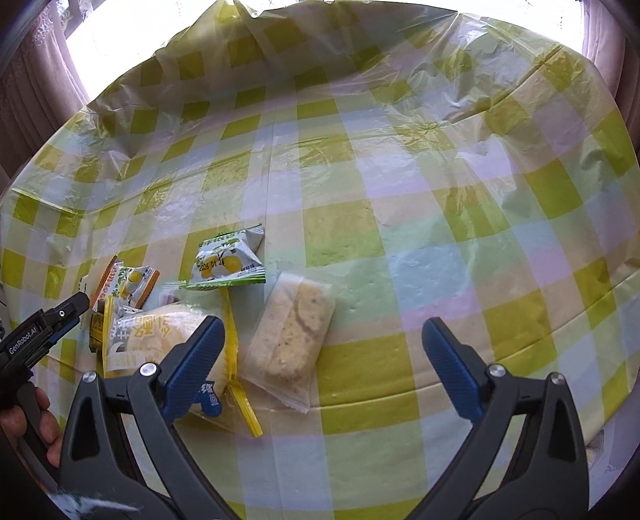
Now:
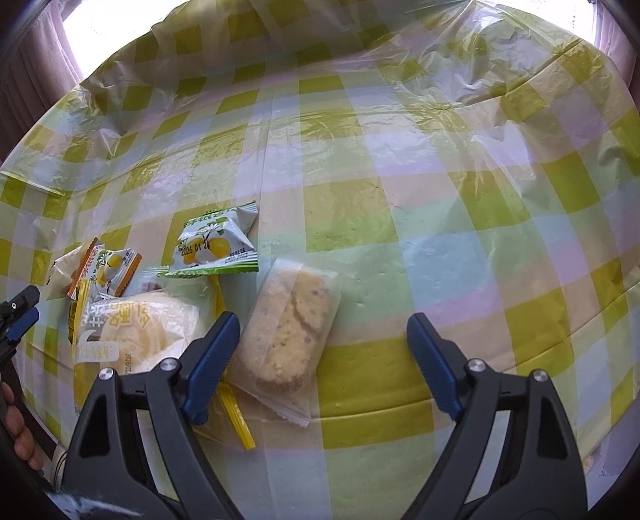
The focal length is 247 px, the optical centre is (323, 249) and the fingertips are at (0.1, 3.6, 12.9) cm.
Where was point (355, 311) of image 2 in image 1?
[348, 315]
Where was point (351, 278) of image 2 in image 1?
[344, 288]
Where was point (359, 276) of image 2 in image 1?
[351, 286]
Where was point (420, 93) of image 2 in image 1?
[409, 113]
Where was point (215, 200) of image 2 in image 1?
[225, 222]
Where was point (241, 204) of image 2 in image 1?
[249, 226]
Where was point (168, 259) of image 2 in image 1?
[186, 274]
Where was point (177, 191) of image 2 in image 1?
[189, 213]
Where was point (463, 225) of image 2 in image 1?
[445, 238]
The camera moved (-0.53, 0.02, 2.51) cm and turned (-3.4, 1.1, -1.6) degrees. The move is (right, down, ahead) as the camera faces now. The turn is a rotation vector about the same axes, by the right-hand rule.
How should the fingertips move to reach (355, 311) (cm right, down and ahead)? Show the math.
Same point in image 1: (348, 315)
Lens distortion: small
Corrected for the turn = (348, 315) rotated by (3.4, -1.1, 1.6) degrees = (341, 300)
Shift in x = 341 - 355 = -14 px
Pixels from centre = 341 - 323 = 18 px
Depth = (focal length * move right - pixels from centre * move ahead) / shift = (247 * (-0.53) - 18 * 2.51) / (-14) = (-130.91 - 45.18) / (-14) = -176.09 / (-14) = 12.6 cm
Right of the camera = (x - centre x) * depth / focal length = (355 - 323) * 12.6 / 247 = 1.6 cm
Down from the camera = (y - centre y) * depth / focal length = (311 - 249) * 12.6 / 247 = 3.2 cm
Offset = (right, down, depth) - fingertips = (1.6, 3.2, 12.6) - (0.1, 3.6, 12.9) = (1.5, -0.4, -0.3) cm
Between the fingers? yes
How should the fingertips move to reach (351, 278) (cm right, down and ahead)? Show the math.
Same point in image 1: (344, 288)
Lens distortion: small
Corrected for the turn = (344, 288) rotated by (3.4, -1.1, 1.6) degrees = (338, 274)
Shift in x = 338 - 351 = -13 px
Pixels from centre = 338 - 323 = 15 px
Depth = (focal length * move right - pixels from centre * move ahead) / shift = (247 * (-0.53) - 15 * 2.51) / (-13) = (-130.91 - 37.65) / (-13) = -168.56 / (-13) = 13.0 cm
Right of the camera = (x - centre x) * depth / focal length = (351 - 323) * 13.0 / 247 = 1.5 cm
Down from the camera = (y - centre y) * depth / focal length = (278 - 249) * 13.0 / 247 = 1.5 cm
Offset = (right, down, depth) - fingertips = (1.5, 1.5, 13.0) - (0.1, 3.6, 12.9) = (1.4, -2.1, 0.1) cm
Between the fingers? no
